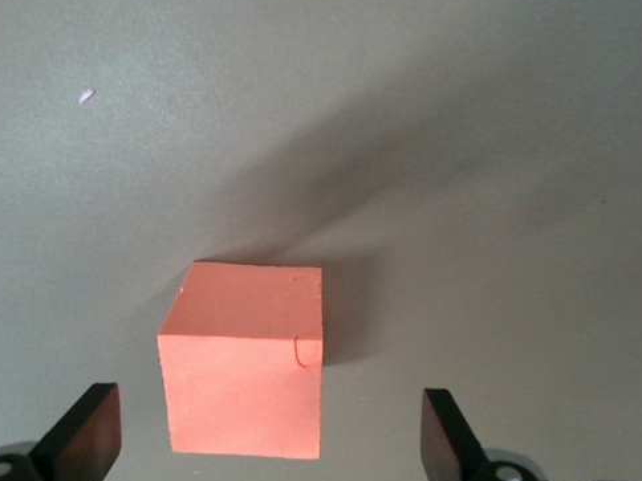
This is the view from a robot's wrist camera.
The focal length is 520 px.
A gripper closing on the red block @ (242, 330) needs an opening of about 6.2 cm.
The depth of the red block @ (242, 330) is 19.7 cm.
